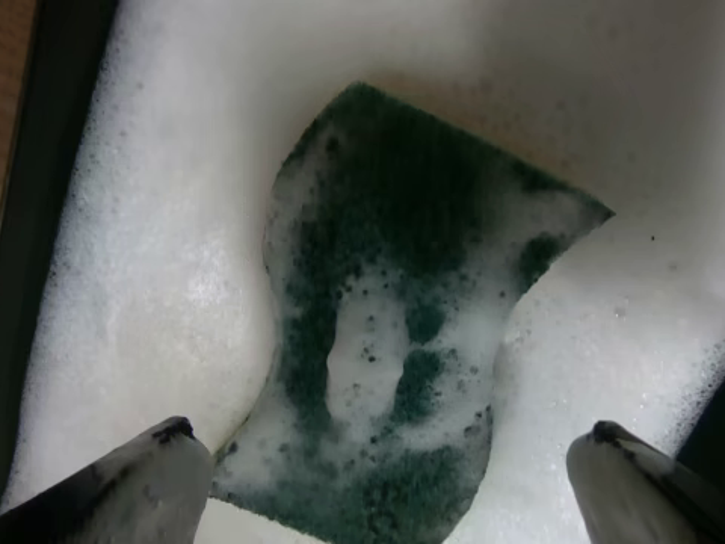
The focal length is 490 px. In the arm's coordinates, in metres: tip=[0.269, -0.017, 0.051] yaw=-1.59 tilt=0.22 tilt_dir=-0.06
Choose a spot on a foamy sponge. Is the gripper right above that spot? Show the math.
Foamy sponge: at (387, 348)
Going straight down, the gripper lands at: (385, 390)
Offset right in the picture ≈ 0.001 m
Offset up in the picture ≈ 0.010 m
Picture right, in the arm's axes = (cos(yaw), sin(yaw)) = (cos(-1.59), sin(-1.59)) = (-0.019, -1.000)
Picture up, in the arm's axes = (-sin(yaw), cos(yaw)) = (1.000, -0.019)
Move = offset right × picture right + offset up × picture up = 0.001 × (-0.019, -1.000) + 0.010 × (1.000, -0.019) = (0.010, -0.001) m
New position = tip + move = (0.269, -0.017) + (0.010, -0.001) = (0.279, -0.018) m
Distance to move = √(0.010² + (-0.001)²) = 0.010 m
Lined up (within 0.02 m)? 0.010 < 0.02, so yes
